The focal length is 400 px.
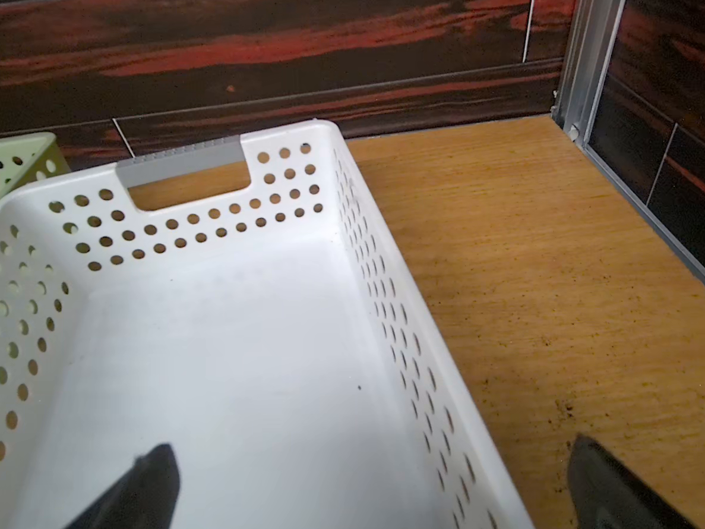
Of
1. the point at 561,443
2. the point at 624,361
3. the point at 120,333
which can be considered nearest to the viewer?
the point at 561,443

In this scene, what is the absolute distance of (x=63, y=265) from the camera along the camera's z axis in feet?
0.896

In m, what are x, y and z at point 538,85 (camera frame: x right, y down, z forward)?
(0.211, -0.190, 0.430)

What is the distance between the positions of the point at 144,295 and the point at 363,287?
15.5cm

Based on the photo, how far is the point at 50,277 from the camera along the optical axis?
26.1 centimetres

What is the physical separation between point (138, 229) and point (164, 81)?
8.13 inches

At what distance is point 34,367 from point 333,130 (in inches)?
8.45

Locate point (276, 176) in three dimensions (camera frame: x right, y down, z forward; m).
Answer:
(-0.053, -0.059, 0.281)

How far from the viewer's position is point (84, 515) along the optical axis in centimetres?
7.5

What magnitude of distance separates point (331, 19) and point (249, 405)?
13.11 inches

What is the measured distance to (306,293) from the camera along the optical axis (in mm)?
272

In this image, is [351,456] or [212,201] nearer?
[351,456]

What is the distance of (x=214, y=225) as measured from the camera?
29.2 centimetres

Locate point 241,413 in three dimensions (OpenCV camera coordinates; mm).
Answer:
(-58, 73, 221)

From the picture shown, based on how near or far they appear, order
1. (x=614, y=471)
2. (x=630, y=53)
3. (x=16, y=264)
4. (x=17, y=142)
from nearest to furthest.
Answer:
(x=614, y=471) < (x=16, y=264) < (x=17, y=142) < (x=630, y=53)

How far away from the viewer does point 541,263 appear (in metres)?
0.269

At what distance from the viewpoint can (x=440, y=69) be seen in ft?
1.353

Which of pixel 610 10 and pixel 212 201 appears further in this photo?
pixel 610 10

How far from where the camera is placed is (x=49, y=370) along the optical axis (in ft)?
0.792

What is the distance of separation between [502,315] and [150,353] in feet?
0.710

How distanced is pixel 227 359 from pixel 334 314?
0.221 ft

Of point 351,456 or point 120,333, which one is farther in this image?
point 120,333

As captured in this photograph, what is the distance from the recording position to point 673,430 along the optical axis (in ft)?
0.618
